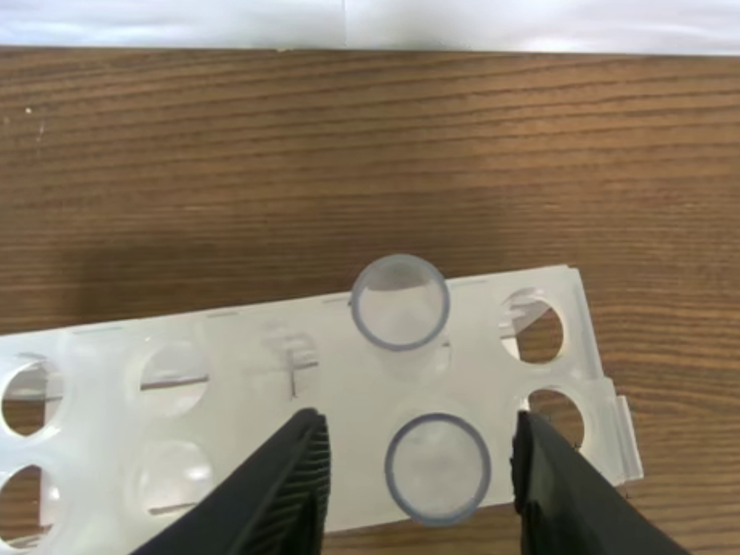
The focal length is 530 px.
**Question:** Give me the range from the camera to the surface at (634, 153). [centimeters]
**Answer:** ~24.4 cm

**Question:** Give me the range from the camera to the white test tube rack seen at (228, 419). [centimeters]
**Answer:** ~12.6 cm

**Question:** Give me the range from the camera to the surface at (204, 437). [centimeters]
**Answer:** ~12.5 cm

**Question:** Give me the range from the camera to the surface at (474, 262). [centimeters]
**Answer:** ~22.9 cm

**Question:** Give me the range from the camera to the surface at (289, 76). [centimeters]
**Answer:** ~26.0 cm

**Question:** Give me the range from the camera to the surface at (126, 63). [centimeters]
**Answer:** ~26.6 cm

